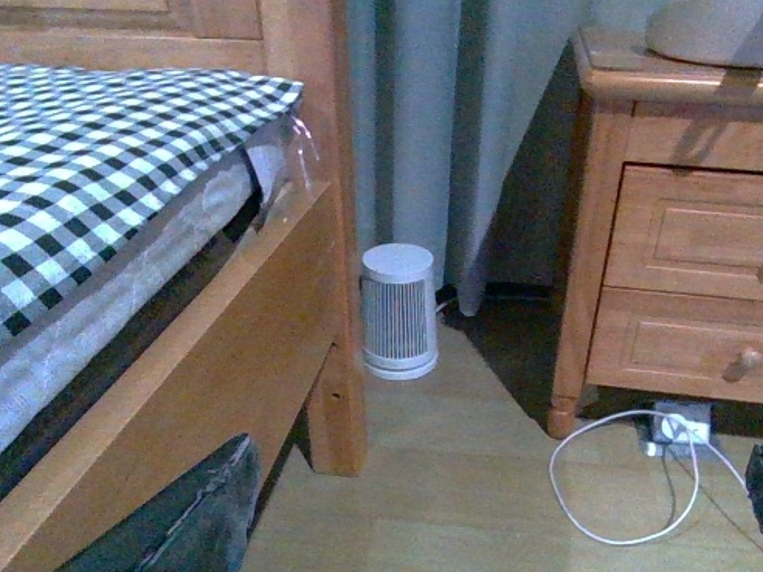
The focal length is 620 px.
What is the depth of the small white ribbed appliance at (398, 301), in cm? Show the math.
Actual size ~ 21.6 cm
Opposite edges: (397, 243), (400, 378)
Size in pixels = sqrt((400 - 397)**2 + (378 - 243)**2) = 135 px
Depth = focal length * actual size / size in pixels = 620 * 21.6 / 135 = 99.2 cm
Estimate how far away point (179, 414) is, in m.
0.330
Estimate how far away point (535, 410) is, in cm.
96.2
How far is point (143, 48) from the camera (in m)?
0.545
